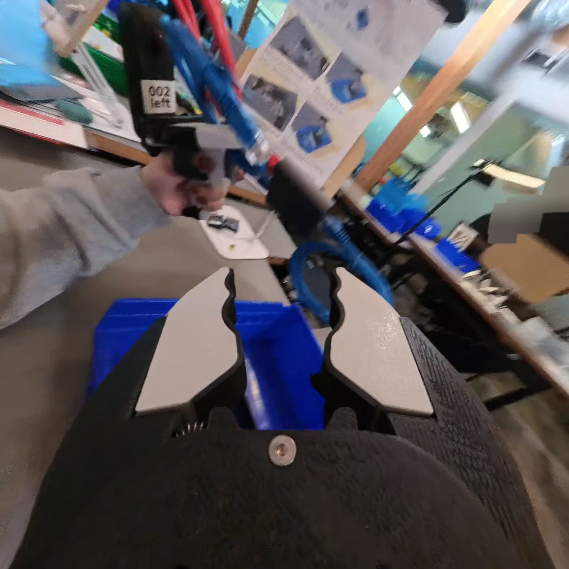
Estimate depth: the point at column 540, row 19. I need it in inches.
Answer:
The depth is 82.1 in.
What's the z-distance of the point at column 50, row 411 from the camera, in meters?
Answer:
Depth: 0.249 m.
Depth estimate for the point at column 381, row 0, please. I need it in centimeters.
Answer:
It's about 43.4 cm away.
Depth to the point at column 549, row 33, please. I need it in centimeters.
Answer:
About 249.7 cm from the camera.
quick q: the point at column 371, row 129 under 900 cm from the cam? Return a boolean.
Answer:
true
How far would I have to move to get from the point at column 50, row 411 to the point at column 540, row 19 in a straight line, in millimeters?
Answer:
Just about 3942 mm.
